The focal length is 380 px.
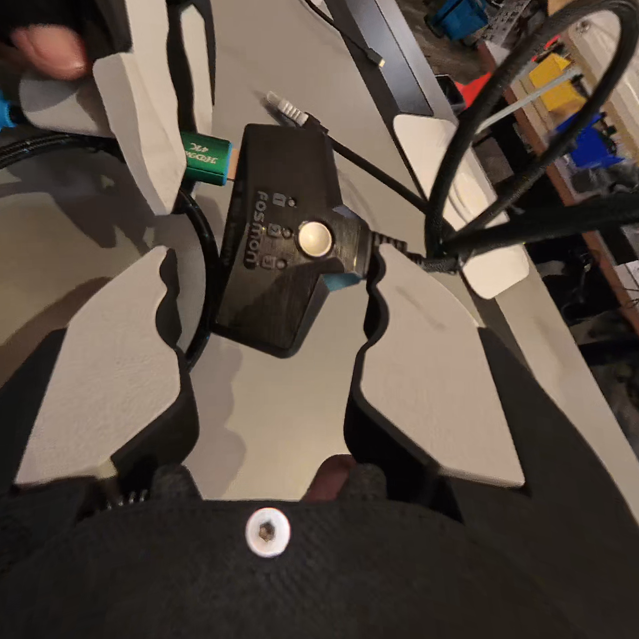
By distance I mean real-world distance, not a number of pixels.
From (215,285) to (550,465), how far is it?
0.117 meters

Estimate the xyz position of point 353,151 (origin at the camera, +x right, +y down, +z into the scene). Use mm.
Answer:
(30, -163, 347)

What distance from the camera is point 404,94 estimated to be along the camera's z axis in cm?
44.9

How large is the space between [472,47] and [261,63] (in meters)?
4.590

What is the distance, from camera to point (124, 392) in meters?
0.072

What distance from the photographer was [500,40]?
333.3cm

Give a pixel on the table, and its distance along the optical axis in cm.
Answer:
[31,260], 15.9 cm

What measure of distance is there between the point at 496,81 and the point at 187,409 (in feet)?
0.393

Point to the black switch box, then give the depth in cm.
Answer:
[276,246], 14.4 cm

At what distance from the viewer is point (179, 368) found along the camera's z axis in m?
0.078

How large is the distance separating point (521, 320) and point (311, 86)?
0.343 m

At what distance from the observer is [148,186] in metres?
0.128

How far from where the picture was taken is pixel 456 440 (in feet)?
0.236

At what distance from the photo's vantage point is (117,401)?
7.0cm

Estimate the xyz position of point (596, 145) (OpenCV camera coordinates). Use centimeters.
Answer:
(102.2, -66.8, 146.8)

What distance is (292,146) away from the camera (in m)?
0.149
